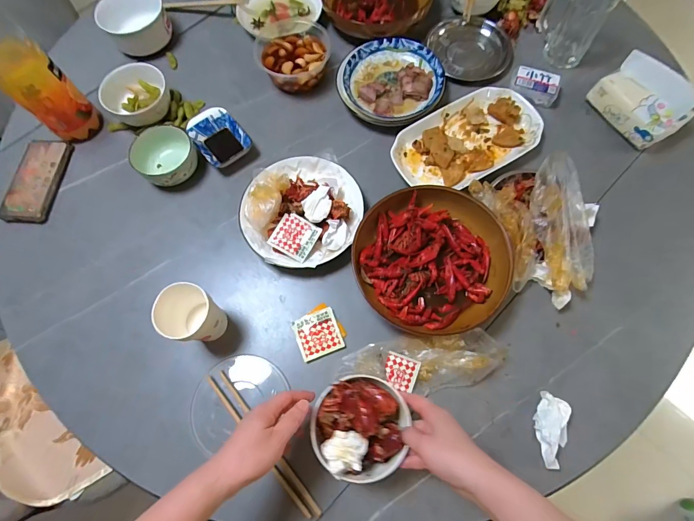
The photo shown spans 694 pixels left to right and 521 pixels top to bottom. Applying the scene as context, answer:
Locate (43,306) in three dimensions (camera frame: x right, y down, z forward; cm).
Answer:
(-49.3, 7.5, 59.6)

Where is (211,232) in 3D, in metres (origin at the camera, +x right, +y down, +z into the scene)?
(-0.235, -0.049, 0.634)

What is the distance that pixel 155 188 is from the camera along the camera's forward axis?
0.662 meters

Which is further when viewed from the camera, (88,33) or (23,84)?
(88,33)

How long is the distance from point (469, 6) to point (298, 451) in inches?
33.10

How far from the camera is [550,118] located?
0.690 meters

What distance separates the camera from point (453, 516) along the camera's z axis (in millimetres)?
498

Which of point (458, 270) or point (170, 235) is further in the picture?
point (170, 235)

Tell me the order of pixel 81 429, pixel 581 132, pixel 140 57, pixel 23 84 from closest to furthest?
pixel 81 429
pixel 23 84
pixel 581 132
pixel 140 57

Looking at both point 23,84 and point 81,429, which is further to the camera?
point 23,84

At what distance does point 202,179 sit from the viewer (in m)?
0.670

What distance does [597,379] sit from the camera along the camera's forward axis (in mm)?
530

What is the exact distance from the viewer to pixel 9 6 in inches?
44.10

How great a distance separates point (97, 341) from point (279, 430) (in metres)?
0.378

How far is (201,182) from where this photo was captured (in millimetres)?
668

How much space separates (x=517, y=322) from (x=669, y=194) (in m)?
0.364

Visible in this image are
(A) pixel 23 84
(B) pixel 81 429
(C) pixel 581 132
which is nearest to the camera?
(B) pixel 81 429

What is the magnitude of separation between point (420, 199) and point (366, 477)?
40.6 cm

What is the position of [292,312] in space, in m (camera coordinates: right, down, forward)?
(-0.087, 0.083, 0.579)

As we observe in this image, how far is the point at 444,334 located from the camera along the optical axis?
0.524 metres

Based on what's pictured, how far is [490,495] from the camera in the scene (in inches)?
13.43

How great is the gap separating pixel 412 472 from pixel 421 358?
15.3 cm

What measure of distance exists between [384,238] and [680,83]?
566 mm
